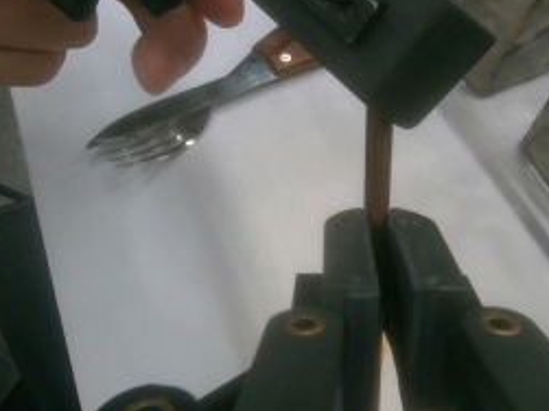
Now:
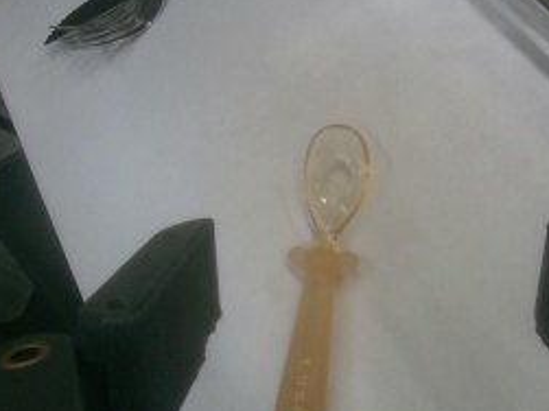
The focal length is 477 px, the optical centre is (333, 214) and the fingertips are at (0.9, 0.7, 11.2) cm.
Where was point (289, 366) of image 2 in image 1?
out of view
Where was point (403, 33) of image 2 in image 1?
[429, 201]
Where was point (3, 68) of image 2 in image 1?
[37, 159]
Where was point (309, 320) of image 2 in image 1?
out of view
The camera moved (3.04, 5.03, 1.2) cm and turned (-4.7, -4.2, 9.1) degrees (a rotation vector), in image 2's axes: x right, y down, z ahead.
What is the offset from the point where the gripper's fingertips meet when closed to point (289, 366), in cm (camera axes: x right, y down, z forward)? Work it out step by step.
Match in image 1: out of view, so can't triangulate
Depth by eye ≈ 16.6 cm
Right of the camera = (x − centre x) × depth / focal length = (289 − 333) × 16.6 / 477 = -1.5 cm
Down from the camera = (y − centre y) × depth / focal length = (366 − 214) × 16.6 / 477 = 5.3 cm
From the fingertips = (right, down, depth) − fingertips = (-1.5, 5.3, 16.6) − (0.9, 0.7, 11.2) = (-2.4, 4.6, 5.4) cm
Would the fingertips close on that exact spot? no
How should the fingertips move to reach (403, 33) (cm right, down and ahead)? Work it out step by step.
Match in image 1: (429, 201)
Lens distortion: small
With the camera's turn undone = (429, 201) rotated by (4.7, 4.2, -9.1) degrees = (460, 143)
Parallax in y = 143 − 33 = 110 px
Pixels from centre = 143 − 214 = -71 px
Depth = (focal length × move down − pixels from centre × move ahead) / parallax = (477 × 5.03 − (-71) × 1.2) / 110 = (2399.31 − (-85.2)) / 110 = 2484.51 / 110 = 22.6 cm
Right of the camera = (x − centre x) × depth / focal length = (403 − 333) × 22.6 / 477 = 3.3 cm
Down from the camera = (y − centre y) × depth / focal length = (33 − 214) × 22.6 / 477 = -8.6 cm
From the fingertips = (right, down, depth) − fingertips = (3.3, -8.6, 22.6) − (0.9, 0.7, 11.2) = (2.4, -9.3, 11.4) cm
Would the fingertips close on that exact spot? no
